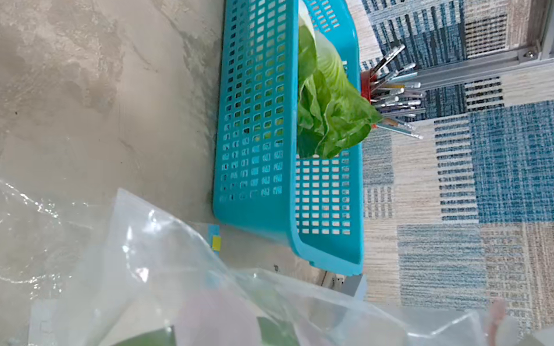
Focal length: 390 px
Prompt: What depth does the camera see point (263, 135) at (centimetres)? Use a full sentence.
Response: Point (263, 135) has a depth from the camera of 38.2 centimetres.

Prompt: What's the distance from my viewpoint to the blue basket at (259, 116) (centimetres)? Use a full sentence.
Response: Relative to the camera, the blue basket at (259, 116) sits at a depth of 39.2 centimetres.

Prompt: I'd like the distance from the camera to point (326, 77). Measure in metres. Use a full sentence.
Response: Point (326, 77) has a depth from the camera of 0.519 metres.

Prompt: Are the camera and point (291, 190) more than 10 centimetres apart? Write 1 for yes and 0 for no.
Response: 1

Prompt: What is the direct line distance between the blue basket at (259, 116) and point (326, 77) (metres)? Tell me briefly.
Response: Straight-line distance, the blue basket at (259, 116) to point (326, 77): 0.160 metres.

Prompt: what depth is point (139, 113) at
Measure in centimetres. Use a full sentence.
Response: The camera is separated from point (139, 113) by 31.9 centimetres.

